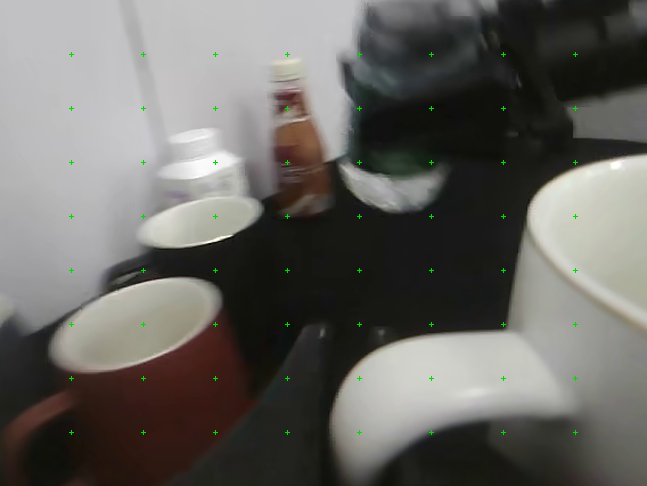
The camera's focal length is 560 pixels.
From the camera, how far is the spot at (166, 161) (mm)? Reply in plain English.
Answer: Looks like 578 millimeters.
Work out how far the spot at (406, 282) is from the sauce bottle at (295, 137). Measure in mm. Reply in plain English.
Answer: I get 211 millimeters.
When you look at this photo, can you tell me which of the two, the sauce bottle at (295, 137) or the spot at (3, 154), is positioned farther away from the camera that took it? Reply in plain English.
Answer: It's the sauce bottle at (295, 137).
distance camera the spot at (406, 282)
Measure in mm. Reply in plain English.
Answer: About 452 millimeters.
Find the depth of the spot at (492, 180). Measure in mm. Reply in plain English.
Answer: It's about 619 millimeters away.
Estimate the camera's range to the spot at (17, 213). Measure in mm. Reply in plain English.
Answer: It's 452 millimeters away.
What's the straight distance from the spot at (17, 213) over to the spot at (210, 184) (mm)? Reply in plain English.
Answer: My estimate is 157 millimeters.
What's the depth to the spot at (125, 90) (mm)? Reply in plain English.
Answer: 526 millimeters from the camera.
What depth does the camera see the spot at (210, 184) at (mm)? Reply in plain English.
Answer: The camera is 523 millimeters from the spot at (210, 184).
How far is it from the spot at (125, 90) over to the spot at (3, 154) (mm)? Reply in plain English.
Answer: Roughly 131 millimeters.
